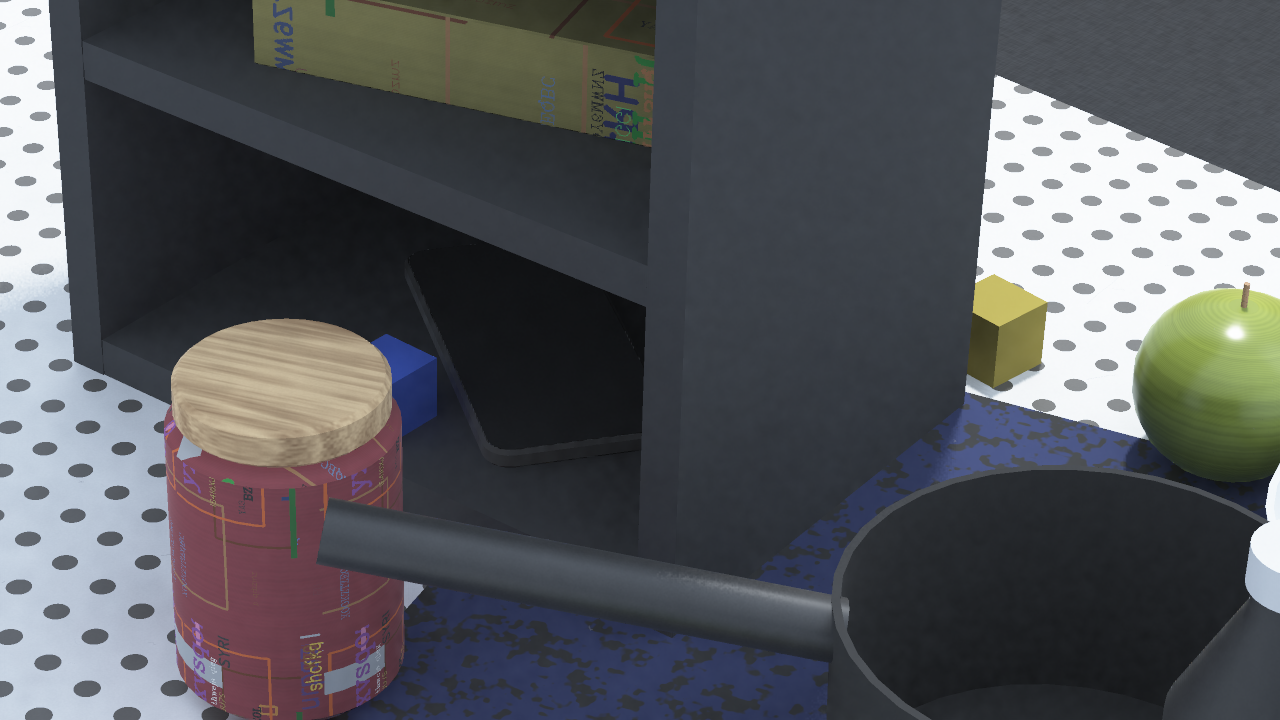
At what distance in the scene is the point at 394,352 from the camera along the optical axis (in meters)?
1.319

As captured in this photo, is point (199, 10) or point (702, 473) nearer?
point (702, 473)

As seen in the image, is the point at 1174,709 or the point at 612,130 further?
the point at 612,130

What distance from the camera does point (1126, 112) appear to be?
336.7 centimetres

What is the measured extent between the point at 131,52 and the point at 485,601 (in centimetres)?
25.1

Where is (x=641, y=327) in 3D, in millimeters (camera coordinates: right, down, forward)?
(1, -13, 1391)

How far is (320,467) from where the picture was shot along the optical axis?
3.722 ft

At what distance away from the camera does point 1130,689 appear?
1.210 m

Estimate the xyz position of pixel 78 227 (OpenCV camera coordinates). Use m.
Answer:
(-0.224, -0.053, 1.349)

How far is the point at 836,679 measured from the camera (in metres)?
1.096

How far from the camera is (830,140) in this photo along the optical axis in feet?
3.968

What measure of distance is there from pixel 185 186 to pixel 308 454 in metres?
0.283

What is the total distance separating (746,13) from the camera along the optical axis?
1.131 m

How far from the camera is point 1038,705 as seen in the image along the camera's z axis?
1205mm

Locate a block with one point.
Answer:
(1004, 331)

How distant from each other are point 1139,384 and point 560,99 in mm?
259

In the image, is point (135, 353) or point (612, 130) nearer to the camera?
point (612, 130)

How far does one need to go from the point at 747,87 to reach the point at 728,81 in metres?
0.014
